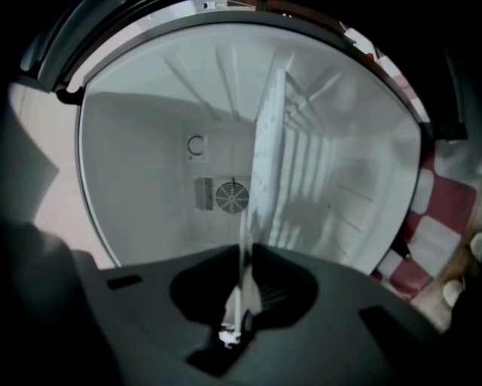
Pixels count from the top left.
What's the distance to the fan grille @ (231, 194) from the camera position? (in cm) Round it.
27cm
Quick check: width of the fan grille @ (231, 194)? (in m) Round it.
0.08m
